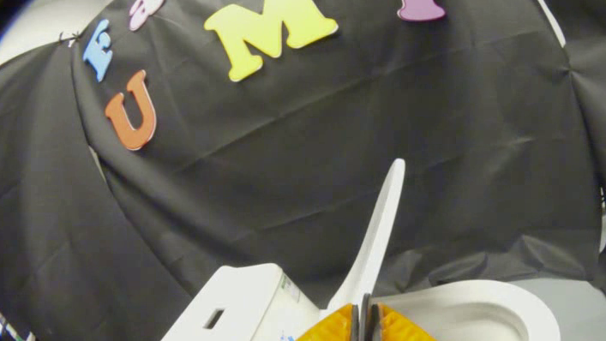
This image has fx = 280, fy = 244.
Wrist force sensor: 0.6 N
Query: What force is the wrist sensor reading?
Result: The wrist force sensor reads 0.6 N.
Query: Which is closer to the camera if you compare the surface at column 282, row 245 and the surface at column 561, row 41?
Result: It looks like the surface at column 561, row 41 is nearer.
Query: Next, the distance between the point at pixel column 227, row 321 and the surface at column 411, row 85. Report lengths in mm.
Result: Estimated: 852mm.
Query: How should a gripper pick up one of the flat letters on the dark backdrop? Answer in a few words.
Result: Gently, by its edges
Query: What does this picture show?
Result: A gripper with orange fingers is in front of some white plastic objects, with a black sheet behind them that has colourful letters on it.
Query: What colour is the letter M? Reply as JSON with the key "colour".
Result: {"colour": "yellow"}
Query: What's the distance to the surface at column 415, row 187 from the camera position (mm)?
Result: Depth: 898mm.
